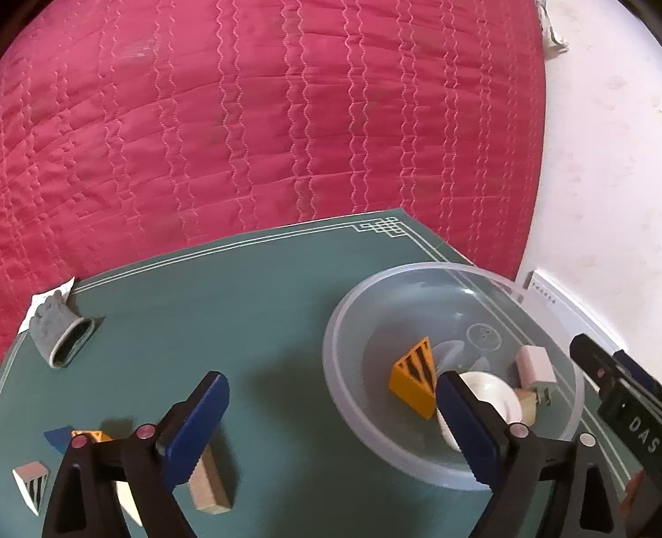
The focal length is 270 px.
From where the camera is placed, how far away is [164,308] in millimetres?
282

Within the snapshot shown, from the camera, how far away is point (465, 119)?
1.460ft

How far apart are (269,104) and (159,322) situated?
0.34 meters

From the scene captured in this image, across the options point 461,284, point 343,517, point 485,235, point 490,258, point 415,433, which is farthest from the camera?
point 490,258

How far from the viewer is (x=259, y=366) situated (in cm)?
21.4

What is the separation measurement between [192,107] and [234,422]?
1.334 ft

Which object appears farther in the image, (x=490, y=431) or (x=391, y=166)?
(x=391, y=166)

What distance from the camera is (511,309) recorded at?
0.24 meters

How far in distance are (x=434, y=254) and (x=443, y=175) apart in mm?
237

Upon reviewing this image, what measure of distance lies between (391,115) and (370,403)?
0.44 metres

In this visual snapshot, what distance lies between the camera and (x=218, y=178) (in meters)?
0.39

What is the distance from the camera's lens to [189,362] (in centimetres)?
21.6

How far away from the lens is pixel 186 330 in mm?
251

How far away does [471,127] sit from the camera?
0.46 metres

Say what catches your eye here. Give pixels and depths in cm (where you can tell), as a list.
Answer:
- wooden block (210, 486): 10.7 cm
- white disc (495, 395): 15.2 cm
- grey glove (59, 330)
- mat (244, 304): 28.5 cm
- orange striped wedge (415, 382): 16.2 cm
- white charger (535, 366): 16.5 cm

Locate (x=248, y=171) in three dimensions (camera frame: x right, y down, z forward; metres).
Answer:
(-0.129, -0.155, 0.398)

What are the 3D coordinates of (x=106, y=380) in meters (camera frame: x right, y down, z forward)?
(-0.227, 0.104, 0.189)

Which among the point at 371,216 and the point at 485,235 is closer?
the point at 371,216
